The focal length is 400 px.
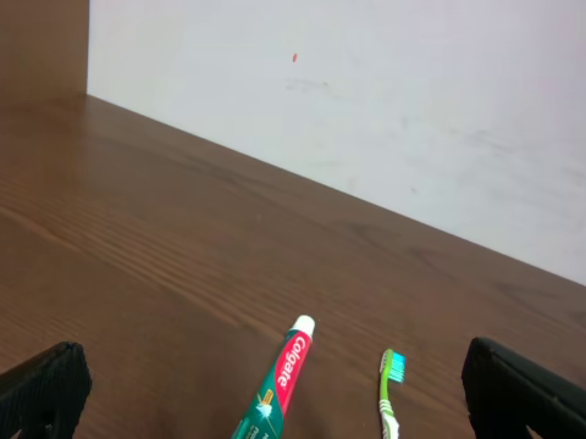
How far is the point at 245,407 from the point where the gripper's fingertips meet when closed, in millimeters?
202

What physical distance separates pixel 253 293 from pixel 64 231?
193 mm

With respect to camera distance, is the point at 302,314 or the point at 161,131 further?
the point at 161,131

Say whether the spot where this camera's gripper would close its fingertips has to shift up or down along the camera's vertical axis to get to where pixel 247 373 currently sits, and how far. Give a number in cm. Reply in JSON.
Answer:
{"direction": "down", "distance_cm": 8.2}

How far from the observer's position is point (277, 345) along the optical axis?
0.328 metres

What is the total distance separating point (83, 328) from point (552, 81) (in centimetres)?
58.2

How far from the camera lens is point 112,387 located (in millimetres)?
253

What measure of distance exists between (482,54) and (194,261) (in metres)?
0.439

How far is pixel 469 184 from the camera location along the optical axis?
1.918 feet

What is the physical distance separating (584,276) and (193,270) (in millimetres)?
564

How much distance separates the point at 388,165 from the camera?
604 millimetres

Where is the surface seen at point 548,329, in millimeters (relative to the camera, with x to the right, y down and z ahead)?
(292, 127, 471)

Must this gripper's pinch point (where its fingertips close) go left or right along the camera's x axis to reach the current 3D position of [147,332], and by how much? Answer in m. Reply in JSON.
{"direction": "left", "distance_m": 0.106}

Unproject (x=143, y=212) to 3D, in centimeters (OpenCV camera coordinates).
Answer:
(-16.8, -0.7, 43.3)

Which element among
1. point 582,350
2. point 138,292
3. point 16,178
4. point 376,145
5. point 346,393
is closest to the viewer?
point 346,393

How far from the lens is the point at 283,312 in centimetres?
36.4

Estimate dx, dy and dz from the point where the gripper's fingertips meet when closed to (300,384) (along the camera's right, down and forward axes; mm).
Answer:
(13, 92, 207)

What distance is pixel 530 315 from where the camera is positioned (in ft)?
1.603

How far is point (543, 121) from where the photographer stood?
0.527 metres

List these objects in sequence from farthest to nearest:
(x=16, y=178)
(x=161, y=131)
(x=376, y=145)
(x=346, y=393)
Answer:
(x=161, y=131)
(x=376, y=145)
(x=16, y=178)
(x=346, y=393)

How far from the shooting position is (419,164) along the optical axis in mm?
591

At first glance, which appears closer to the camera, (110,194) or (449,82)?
(110,194)

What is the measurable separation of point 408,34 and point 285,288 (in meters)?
0.374

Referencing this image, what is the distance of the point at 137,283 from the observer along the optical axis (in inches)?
13.35

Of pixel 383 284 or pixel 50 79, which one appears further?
pixel 50 79

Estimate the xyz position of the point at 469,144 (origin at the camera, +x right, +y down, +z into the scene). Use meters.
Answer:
(0.241, -0.103, 0.561)

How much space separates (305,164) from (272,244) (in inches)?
8.81
